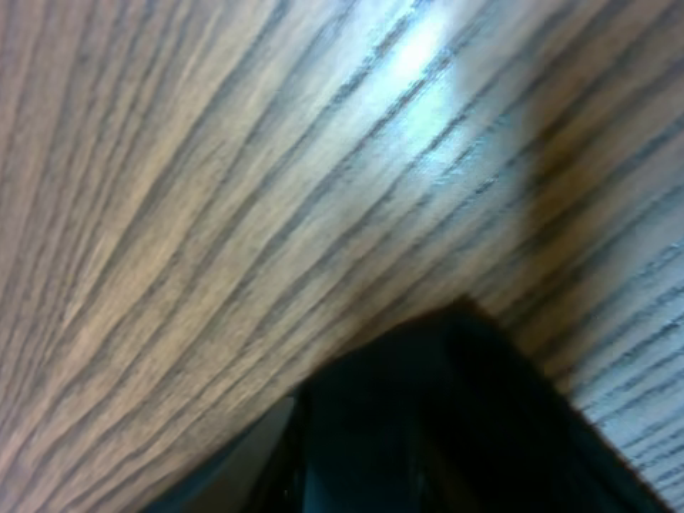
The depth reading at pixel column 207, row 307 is 4.2 inches.
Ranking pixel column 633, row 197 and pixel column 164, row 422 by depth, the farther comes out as pixel column 164, row 422.
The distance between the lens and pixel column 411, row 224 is 3.3 inches.
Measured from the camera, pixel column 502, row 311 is 3.3 inches away.
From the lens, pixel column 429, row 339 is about 3.5 inches away.
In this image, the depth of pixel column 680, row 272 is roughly 2.8 inches.
